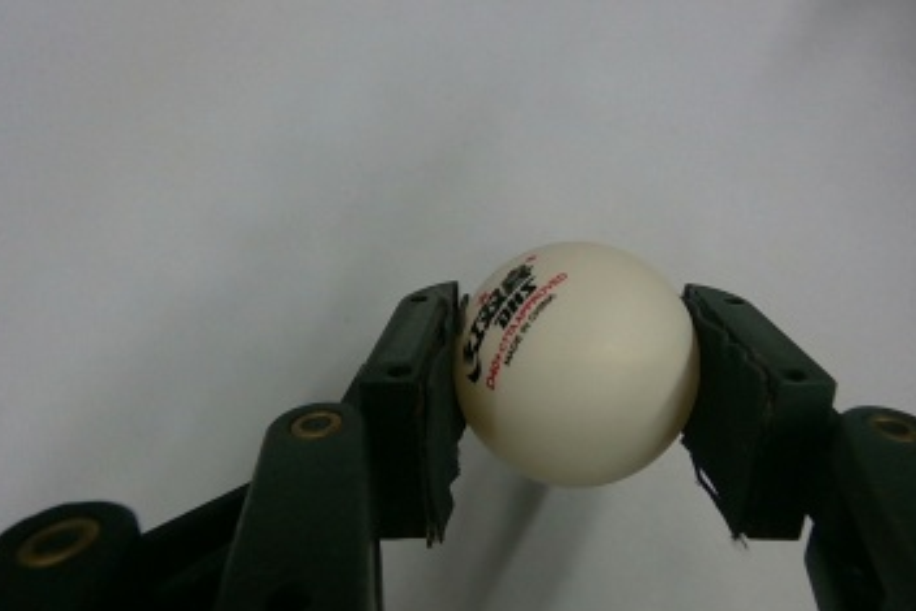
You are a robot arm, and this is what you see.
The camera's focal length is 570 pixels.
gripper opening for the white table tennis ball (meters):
0.03
